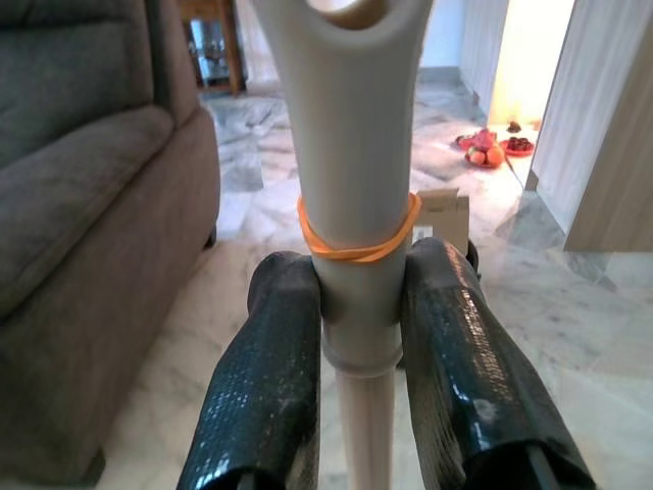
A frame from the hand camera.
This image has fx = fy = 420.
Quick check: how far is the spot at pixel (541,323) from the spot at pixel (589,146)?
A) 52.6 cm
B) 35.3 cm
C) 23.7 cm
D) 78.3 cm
A
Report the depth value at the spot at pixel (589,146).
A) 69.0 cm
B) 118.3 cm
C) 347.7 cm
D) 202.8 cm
B
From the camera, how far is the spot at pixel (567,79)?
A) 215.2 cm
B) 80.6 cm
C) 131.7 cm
C
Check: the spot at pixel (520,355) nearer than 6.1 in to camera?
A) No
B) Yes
B
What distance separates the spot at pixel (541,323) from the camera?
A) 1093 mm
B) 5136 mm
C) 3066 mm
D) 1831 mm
A
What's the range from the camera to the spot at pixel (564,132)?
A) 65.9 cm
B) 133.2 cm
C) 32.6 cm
B
